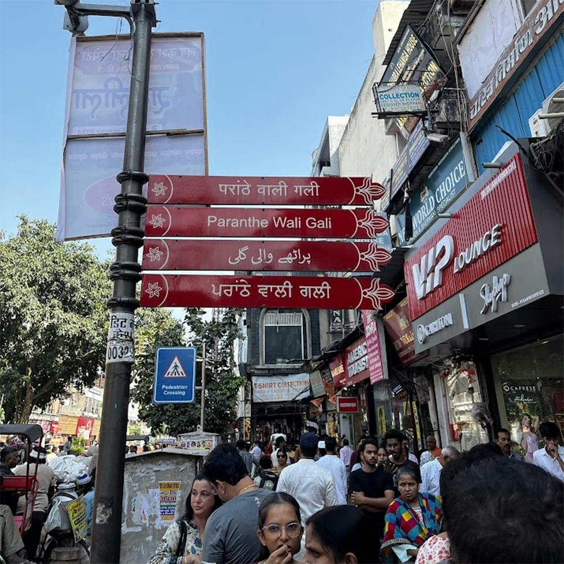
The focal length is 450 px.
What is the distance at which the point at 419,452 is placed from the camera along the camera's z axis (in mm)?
12234

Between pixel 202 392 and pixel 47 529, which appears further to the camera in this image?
pixel 202 392

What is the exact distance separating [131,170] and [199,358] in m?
8.26

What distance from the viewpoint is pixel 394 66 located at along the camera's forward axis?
13.4m

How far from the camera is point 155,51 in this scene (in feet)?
16.1

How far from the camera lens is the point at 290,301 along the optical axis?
4.34m

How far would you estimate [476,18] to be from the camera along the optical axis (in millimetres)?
9516

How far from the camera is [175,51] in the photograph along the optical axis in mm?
4898

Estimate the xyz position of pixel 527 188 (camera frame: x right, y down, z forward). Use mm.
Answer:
(3043, -1159, 5633)

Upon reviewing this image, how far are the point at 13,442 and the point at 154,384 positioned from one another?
9113mm

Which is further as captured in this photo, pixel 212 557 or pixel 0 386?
pixel 0 386

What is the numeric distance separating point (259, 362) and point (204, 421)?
1544cm

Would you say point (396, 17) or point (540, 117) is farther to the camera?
point (396, 17)

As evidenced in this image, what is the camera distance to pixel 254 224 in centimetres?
456

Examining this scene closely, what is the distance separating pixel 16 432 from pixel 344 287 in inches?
218

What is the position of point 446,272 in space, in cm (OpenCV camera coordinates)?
(286, -17, 788)

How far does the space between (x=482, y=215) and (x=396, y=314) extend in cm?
506

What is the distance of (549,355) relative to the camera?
8.08 meters

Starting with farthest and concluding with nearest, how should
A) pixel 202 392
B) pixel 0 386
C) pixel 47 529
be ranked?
pixel 0 386, pixel 202 392, pixel 47 529

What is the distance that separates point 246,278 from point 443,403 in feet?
27.5

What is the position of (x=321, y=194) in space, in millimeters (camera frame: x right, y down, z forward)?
(413, -910, 4707)

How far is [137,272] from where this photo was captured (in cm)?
377

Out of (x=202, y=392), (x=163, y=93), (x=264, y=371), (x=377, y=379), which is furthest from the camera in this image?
(x=264, y=371)
